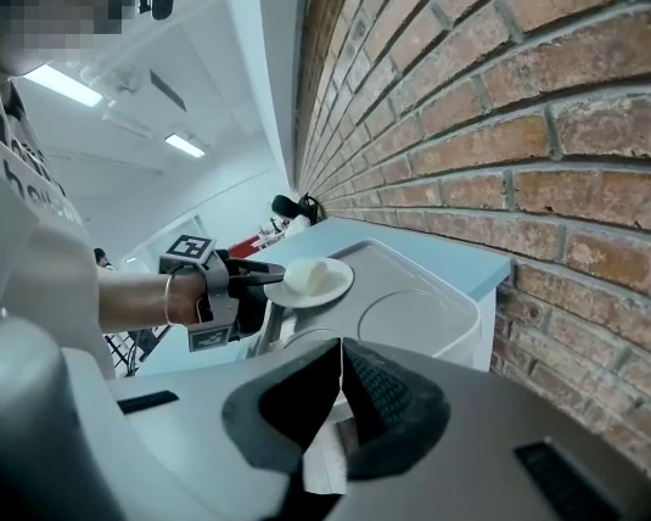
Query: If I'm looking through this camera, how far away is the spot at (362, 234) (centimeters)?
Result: 58.6
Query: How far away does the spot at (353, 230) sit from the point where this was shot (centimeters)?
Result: 67.2
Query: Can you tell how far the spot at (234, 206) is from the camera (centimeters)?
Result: 407.9
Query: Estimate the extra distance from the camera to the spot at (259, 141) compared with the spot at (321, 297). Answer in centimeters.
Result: 348.1
